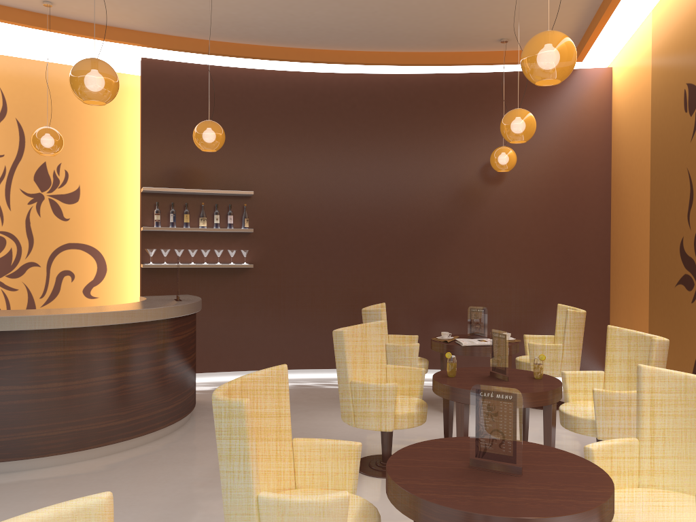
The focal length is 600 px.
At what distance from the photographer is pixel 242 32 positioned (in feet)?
22.0

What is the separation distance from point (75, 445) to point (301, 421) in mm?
1934

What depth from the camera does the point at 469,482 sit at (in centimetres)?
227

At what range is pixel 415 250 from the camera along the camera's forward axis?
297 inches

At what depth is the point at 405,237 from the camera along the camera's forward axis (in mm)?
7554

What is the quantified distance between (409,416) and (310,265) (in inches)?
144

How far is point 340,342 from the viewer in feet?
13.6

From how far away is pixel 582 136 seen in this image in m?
7.29

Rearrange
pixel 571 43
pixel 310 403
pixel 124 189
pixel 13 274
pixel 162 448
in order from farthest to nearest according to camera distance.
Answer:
pixel 124 189 > pixel 13 274 > pixel 310 403 > pixel 162 448 > pixel 571 43

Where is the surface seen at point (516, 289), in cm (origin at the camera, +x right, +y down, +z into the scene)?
(207, 36, 743)

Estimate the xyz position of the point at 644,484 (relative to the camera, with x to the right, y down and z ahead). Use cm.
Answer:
(138, 104, 280)

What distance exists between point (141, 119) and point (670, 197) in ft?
18.4

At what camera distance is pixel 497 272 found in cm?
746

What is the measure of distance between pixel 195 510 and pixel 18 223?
488 cm

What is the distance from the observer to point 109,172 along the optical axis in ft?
24.6

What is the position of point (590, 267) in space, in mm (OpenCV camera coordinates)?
(2938, 78, 7289)

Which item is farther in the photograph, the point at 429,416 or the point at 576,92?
the point at 576,92

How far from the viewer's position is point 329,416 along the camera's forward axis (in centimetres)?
569

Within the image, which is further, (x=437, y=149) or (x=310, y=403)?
(x=437, y=149)

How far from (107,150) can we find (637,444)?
676 centimetres

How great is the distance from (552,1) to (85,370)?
5316mm

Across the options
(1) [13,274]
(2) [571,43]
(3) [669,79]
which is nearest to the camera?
(2) [571,43]

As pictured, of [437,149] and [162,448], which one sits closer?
[162,448]
